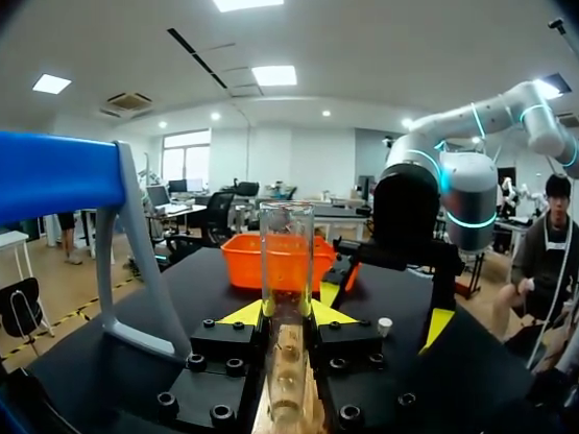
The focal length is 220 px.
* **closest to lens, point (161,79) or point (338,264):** point (338,264)
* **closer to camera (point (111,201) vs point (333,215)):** point (111,201)
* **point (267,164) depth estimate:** 5.2 m
